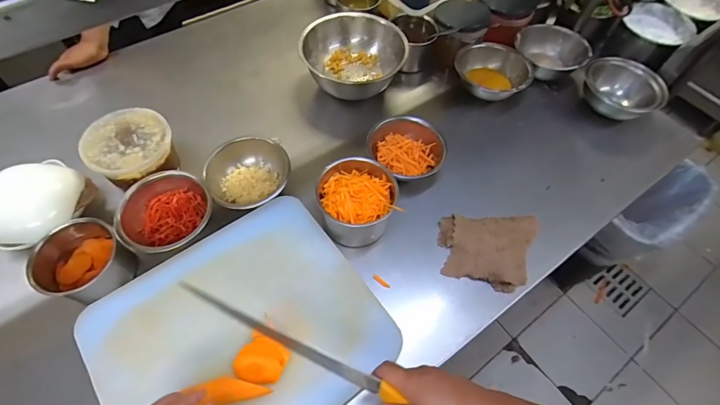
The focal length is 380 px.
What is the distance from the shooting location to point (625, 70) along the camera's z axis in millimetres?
894

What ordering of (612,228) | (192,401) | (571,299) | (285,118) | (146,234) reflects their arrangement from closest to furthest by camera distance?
(192,401), (146,234), (285,118), (612,228), (571,299)

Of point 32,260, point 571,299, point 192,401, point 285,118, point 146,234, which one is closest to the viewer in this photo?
point 192,401

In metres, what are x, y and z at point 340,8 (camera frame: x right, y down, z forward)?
(-0.050, -0.504, 0.982)

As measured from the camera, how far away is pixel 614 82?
3.033 ft

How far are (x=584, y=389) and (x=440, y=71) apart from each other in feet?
4.372

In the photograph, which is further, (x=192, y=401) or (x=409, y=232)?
(x=409, y=232)

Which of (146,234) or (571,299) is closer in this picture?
(146,234)

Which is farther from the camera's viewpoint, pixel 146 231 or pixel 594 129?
pixel 594 129

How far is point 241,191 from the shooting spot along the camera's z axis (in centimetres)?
71.3

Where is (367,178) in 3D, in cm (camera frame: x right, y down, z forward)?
(1.2, -4.1, 66.3)

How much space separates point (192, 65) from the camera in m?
0.938

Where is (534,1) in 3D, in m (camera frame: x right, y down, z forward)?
(0.464, -0.534, 1.003)

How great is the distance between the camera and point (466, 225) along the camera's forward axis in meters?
0.686

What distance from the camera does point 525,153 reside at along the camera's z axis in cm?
84.0

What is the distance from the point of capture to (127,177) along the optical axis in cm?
66.3

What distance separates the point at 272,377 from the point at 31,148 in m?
0.749

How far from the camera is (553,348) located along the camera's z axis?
1.528m

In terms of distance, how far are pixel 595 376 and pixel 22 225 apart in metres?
1.790

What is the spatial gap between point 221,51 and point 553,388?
153.9cm

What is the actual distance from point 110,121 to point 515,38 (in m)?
0.931

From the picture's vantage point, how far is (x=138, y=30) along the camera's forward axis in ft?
4.053

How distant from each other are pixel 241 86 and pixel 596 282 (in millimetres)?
1610
